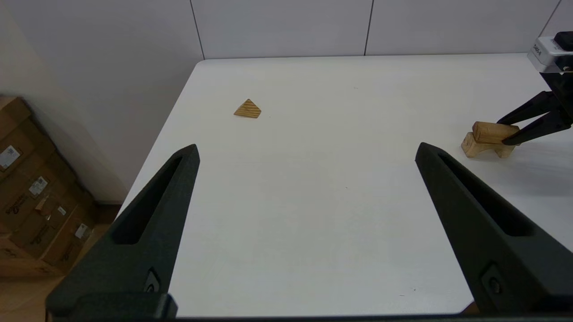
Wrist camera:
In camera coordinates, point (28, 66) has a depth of 0.805 m.
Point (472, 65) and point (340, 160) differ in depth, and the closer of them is point (340, 160).
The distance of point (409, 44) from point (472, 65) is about 0.153 m.
